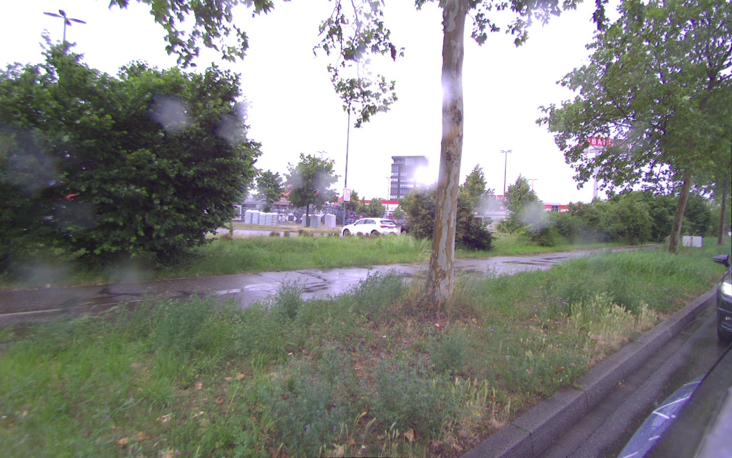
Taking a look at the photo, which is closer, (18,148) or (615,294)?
(615,294)

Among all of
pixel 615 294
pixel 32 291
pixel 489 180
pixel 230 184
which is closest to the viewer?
pixel 615 294

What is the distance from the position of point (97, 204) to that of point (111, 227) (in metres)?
1.23

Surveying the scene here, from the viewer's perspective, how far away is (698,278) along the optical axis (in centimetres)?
897

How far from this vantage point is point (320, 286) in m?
8.12

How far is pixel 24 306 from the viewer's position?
5.66 m

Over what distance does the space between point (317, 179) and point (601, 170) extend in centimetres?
2568

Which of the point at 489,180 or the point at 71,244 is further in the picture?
the point at 489,180

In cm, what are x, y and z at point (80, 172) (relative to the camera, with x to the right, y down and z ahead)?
(-603, -107, 813)

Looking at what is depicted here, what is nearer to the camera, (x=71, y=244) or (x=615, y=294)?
(x=615, y=294)

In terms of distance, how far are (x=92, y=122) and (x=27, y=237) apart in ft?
8.73

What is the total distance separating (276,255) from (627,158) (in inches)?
603

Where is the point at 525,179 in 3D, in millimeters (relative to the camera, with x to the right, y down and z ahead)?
(16214, -4241, 37438)

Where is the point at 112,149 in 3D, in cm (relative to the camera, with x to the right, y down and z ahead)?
(-595, -172, 905)

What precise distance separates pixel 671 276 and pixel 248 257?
11013 mm

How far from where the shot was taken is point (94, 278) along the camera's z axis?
7.62 meters

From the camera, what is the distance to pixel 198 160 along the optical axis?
9161mm

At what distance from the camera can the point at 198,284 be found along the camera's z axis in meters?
7.68

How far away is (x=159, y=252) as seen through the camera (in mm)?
9374

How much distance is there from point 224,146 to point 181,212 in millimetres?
1770

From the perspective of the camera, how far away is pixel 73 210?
8423 mm

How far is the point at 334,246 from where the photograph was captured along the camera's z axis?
15.4m

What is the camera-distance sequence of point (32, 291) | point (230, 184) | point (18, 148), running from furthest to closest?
point (230, 184) → point (18, 148) → point (32, 291)
